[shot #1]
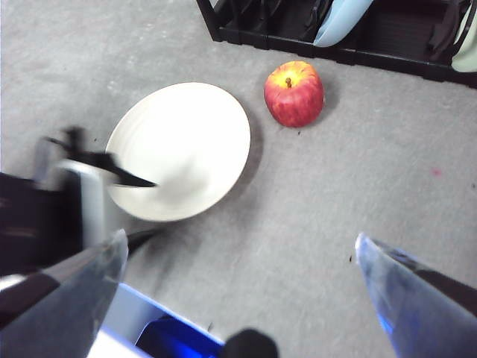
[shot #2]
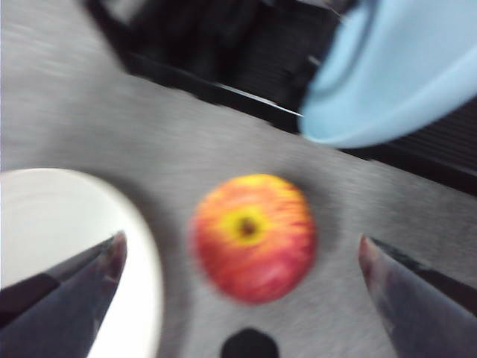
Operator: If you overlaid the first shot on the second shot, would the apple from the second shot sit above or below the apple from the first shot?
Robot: Below.
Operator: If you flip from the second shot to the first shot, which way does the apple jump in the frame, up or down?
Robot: Up.
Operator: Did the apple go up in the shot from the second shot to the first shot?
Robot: Yes.
